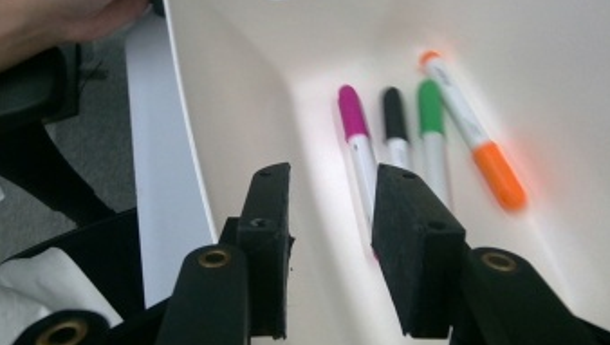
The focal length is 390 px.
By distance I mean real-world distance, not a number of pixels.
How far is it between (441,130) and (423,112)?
1.8cm

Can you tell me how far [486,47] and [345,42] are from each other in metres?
0.097

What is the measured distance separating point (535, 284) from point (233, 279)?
0.051 metres

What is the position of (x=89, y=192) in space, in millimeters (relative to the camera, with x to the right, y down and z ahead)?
(-297, 27, 528)

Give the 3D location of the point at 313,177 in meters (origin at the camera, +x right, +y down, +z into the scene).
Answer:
(0.006, 0.004, 0.278)

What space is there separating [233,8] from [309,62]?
81 millimetres

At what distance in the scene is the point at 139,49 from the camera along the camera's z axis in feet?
1.193

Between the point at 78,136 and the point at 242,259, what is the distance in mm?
1308

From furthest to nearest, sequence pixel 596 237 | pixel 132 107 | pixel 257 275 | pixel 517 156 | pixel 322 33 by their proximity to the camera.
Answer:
pixel 132 107, pixel 322 33, pixel 517 156, pixel 596 237, pixel 257 275

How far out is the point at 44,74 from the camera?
0.333 m

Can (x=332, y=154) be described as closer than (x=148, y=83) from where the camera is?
Yes

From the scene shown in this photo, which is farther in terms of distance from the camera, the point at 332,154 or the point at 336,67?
the point at 336,67

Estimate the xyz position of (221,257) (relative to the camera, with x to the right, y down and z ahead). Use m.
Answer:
(-0.016, 0.016, 0.072)

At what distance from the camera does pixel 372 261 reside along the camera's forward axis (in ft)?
0.844

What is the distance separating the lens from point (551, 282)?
0.782 ft

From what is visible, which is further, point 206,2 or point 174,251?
point 174,251

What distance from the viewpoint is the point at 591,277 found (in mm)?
227

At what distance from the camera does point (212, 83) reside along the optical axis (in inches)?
8.06

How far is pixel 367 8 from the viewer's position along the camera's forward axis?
27.3 centimetres

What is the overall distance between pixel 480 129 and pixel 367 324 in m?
0.149

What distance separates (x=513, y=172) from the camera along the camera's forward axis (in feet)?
0.836

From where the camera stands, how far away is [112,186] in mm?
1098

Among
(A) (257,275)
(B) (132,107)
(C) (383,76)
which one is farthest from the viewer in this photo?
(B) (132,107)
